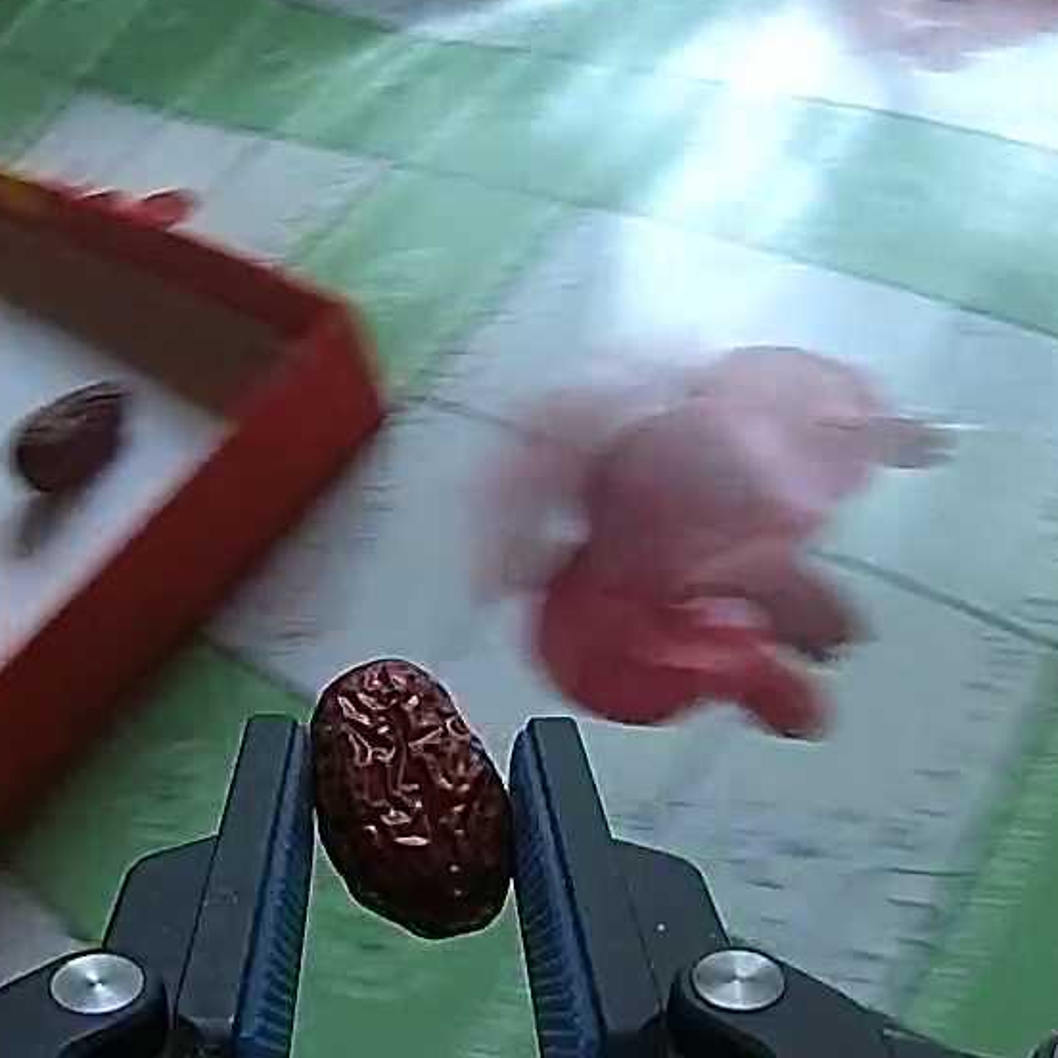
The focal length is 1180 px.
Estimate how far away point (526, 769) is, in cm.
11.3
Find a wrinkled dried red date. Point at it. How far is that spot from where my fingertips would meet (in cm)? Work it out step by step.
Where the fingertips would meet: pixel (398, 785), depth ≈ 12.9 cm
Wrinkled dried red date: pixel (409, 796), depth ≈ 11.2 cm
Forward = object depth − fingertip depth = 11.2 − 12.9 = -1.7 cm
Right of the fingertips ≈ 0.1 cm
Down from the fingertips ≈ -0.4 cm
Distance = √(forward² + right² + down²) = √((-1.7)² + 0.1² + (-0.4)²) = 1.7 cm
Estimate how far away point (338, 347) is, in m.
0.23
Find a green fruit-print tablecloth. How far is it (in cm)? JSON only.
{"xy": [1051, 288], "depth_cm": 21.9}
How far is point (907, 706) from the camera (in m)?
0.17
